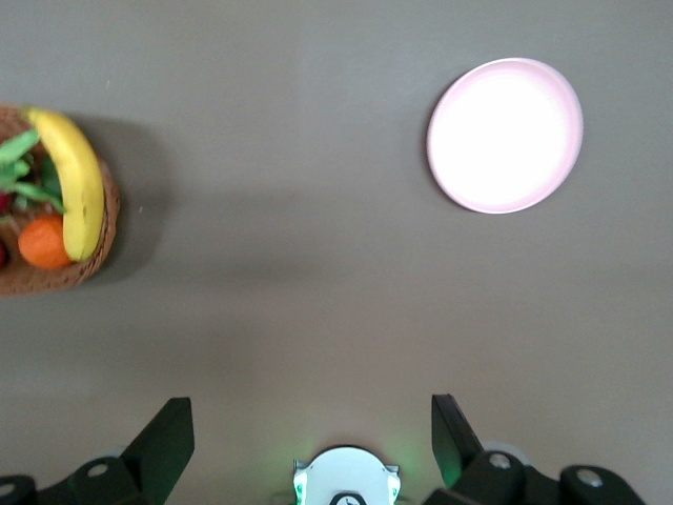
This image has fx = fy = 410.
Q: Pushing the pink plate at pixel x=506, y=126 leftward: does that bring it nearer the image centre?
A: Yes.
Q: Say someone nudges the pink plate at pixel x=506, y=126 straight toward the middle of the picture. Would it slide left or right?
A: Left.
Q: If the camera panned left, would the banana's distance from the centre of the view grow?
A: No.
